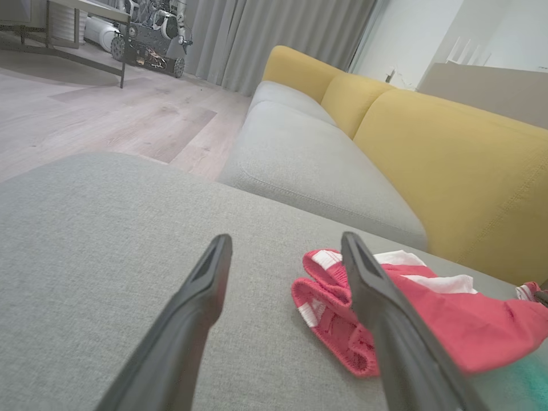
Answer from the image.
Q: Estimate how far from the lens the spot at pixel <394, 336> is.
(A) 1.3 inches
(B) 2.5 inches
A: B
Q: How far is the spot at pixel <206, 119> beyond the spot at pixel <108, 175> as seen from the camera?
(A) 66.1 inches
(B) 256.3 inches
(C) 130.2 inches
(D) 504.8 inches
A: A
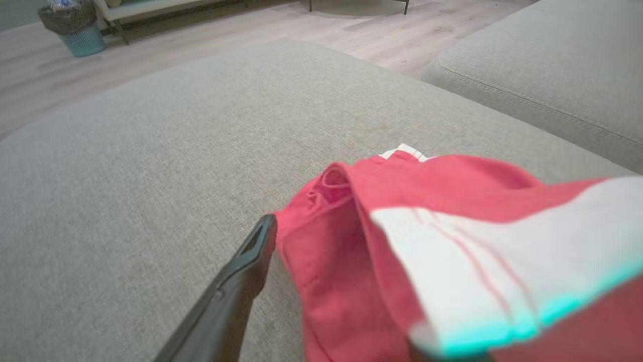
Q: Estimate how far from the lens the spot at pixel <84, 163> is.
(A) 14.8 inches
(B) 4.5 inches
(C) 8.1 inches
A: C
